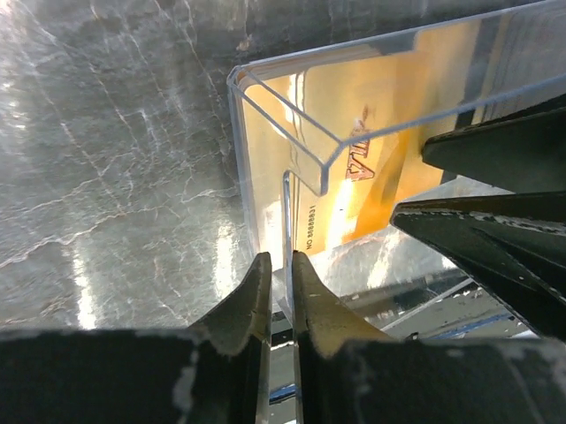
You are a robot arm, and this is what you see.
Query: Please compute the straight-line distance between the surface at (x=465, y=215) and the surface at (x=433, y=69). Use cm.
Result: That's roughly 6.7 cm.
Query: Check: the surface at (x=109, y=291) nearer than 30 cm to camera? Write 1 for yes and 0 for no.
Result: 1
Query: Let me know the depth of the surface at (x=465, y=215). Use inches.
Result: Approximately 5.5 in.
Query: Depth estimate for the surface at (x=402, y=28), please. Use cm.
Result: Roughly 16.4 cm from the viewpoint.
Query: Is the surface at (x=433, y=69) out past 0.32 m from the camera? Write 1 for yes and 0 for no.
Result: 0
